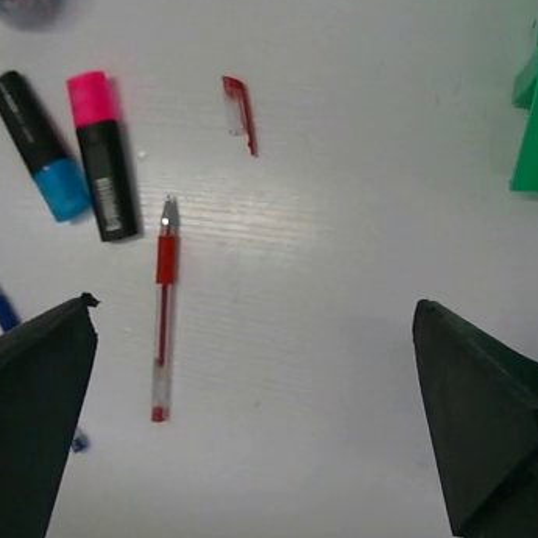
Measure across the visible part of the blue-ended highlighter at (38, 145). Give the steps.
Real span: about 2.4 cm
Endpoints: (22, 155), (56, 136)
Span in pixels = sqrt((56 - 22)^2 + (155 - 136)^2) = 39 px
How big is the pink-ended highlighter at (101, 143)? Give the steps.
Real span: about 10.3 cm
Endpoints: (86, 74), (122, 239)
Span in pixels = sqrt((122 - 86)^2 + (239 - 74)^2) = 169 px
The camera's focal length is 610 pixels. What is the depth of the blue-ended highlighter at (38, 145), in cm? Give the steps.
Distance from the camera = focal length * real span / span in pixels = 610 * 2.4 / 39 = 37.5 cm
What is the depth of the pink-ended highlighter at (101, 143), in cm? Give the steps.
Distance from the camera = focal length * real span / span in pixels = 610 * 10.3 / 169 = 37.2 cm
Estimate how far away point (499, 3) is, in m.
0.344
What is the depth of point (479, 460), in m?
0.099
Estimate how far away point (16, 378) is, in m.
0.105
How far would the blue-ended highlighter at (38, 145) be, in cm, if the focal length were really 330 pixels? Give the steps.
Distance from the camera = focal length * real span / span in pixels = 330 * 2.4 / 39 = 20.3 cm
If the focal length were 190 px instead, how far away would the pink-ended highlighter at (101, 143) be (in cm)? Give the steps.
Distance from the camera = focal length * real span / span in pixels = 190 * 10.3 / 169 = 11.6 cm
